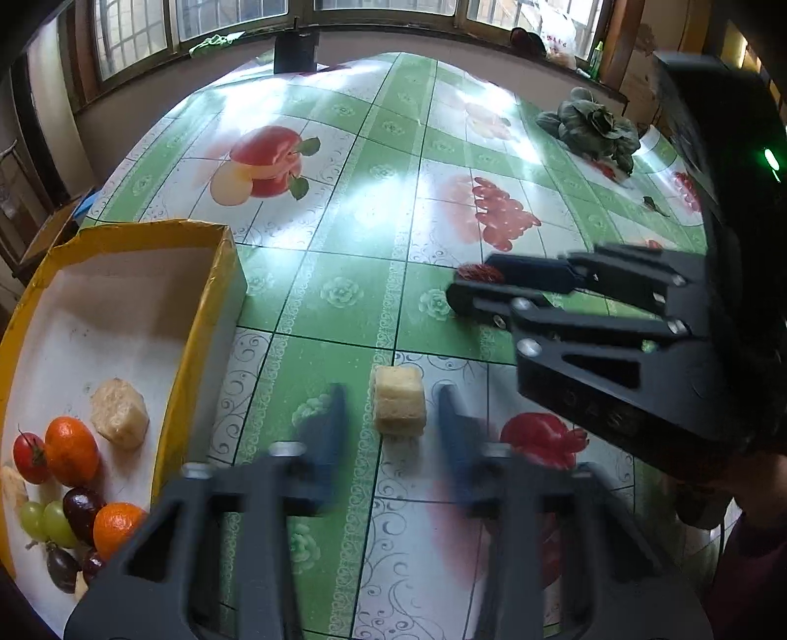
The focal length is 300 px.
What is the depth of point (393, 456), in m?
0.116
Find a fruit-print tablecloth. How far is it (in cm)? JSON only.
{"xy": [344, 237], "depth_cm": 18.2}
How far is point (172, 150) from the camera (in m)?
0.182
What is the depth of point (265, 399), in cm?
12.5
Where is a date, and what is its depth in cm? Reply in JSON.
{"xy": [479, 272], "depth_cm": 15.5}
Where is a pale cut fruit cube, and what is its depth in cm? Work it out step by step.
Location: (398, 401)
Opposite edges: (397, 366), (400, 436)
Apparent size = sqrt((400 - 397)^2 + (436 - 366)^2) = 70 px
True size: about 2.7 cm
Depth = focal length * true size / apparent size = 300 * 2.7 / 70 = 11.6 cm
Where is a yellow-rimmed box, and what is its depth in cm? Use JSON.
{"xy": [216, 276], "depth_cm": 10.8}
